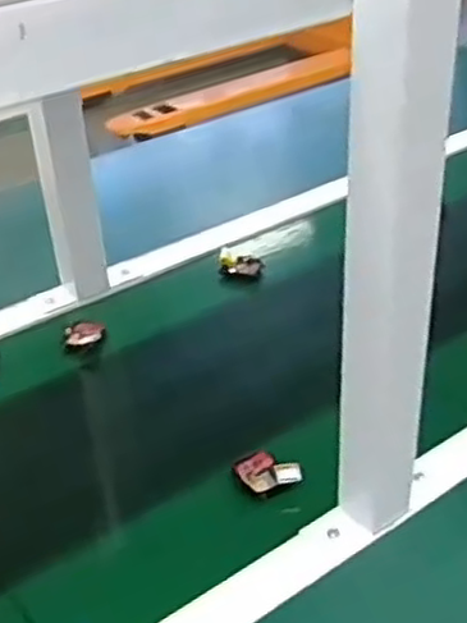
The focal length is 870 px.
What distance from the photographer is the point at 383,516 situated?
618 mm

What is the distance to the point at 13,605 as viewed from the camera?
0.59 meters

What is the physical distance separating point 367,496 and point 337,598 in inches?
3.36

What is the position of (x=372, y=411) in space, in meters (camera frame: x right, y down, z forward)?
(0.094, 0.068, 0.578)

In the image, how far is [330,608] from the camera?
554mm

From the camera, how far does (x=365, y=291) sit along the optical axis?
53.1 cm

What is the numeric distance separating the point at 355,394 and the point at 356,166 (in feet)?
0.53

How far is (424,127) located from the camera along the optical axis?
0.47 m

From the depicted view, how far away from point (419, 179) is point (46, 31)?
0.709 ft

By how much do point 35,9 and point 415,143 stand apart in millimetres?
212

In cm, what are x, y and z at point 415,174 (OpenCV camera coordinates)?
(10.0, -7.4, 47.8)

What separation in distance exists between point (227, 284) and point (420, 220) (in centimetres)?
44.8

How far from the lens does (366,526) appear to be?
2.030 feet

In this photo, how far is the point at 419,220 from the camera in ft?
1.63

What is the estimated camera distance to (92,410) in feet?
3.22

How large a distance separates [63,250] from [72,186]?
72 mm

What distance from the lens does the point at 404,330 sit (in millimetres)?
539

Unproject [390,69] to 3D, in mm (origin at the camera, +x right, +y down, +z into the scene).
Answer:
(81, -123, 454)
